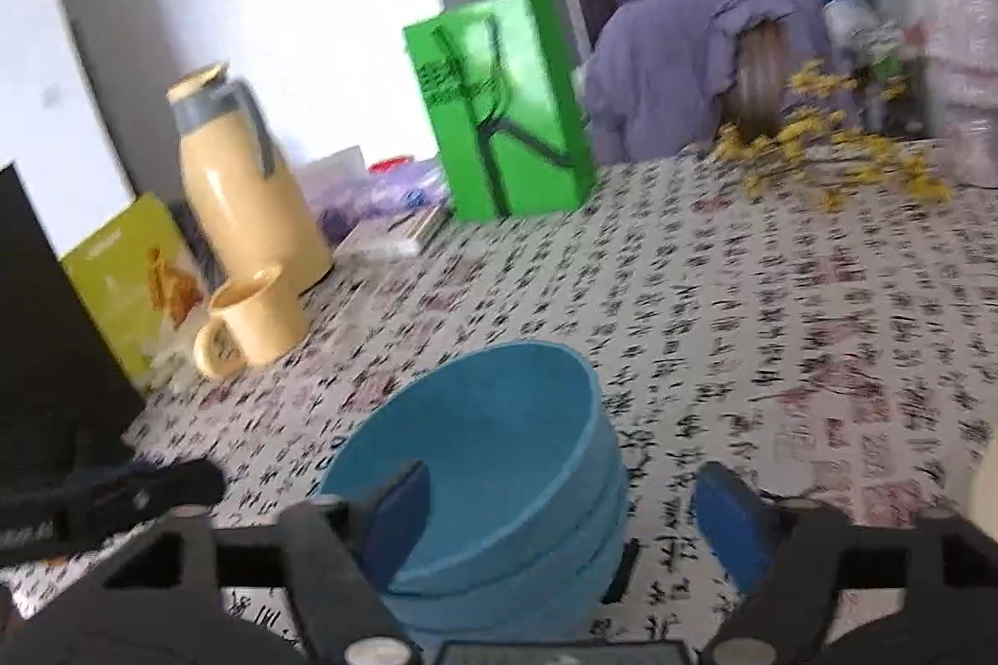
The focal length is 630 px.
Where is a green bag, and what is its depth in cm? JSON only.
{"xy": [494, 63], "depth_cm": 66.4}
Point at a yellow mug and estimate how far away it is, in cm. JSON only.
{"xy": [257, 320], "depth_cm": 58.7}
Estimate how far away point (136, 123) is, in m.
3.42
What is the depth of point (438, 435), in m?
0.33
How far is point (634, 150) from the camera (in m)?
1.31
